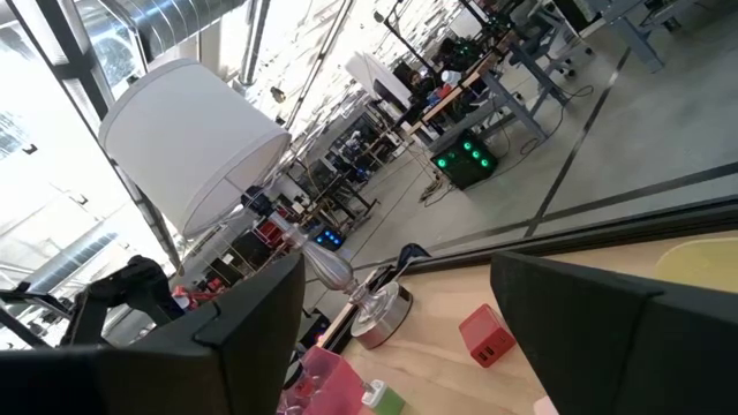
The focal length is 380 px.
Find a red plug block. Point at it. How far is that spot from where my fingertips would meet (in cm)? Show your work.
Where the fingertips would meet: at (405, 269), depth ≈ 10.9 cm
Red plug block: at (488, 338), depth ≈ 39.0 cm
Forward = object depth − fingertip depth = 39.0 − 10.9 = 28.1 cm
Right of the fingertips ≈ 11.4 cm
Down from the fingertips ≈ 12.0 cm
Distance = √(forward² + right² + down²) = √(28.1² + 11.4² + 12.0²) = 32.6 cm
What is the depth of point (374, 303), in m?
0.669
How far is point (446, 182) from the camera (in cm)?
422.6
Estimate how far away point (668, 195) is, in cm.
159.8
